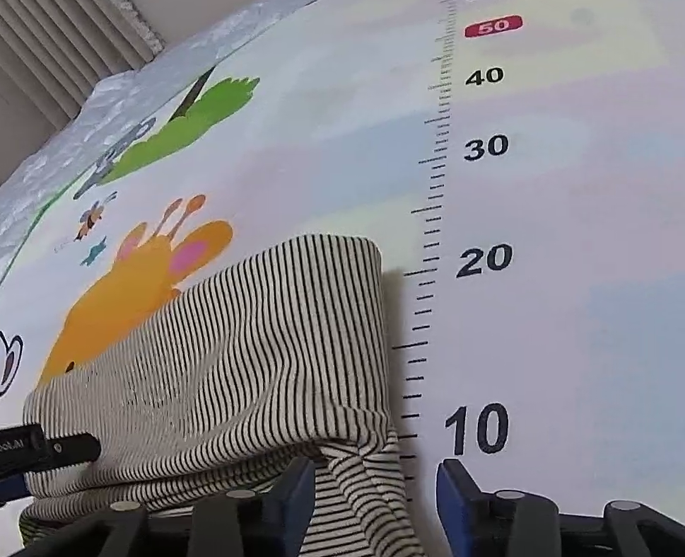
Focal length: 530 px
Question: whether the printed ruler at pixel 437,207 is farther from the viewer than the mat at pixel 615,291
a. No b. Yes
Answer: b.

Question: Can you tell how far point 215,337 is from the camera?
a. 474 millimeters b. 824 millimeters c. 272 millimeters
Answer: c.

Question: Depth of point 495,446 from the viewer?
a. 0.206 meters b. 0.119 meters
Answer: a.

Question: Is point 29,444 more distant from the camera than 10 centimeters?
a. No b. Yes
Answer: b.

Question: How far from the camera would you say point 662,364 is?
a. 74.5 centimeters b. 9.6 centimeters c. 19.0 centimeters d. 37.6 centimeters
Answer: c.

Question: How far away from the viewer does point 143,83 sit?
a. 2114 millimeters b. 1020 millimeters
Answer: b.

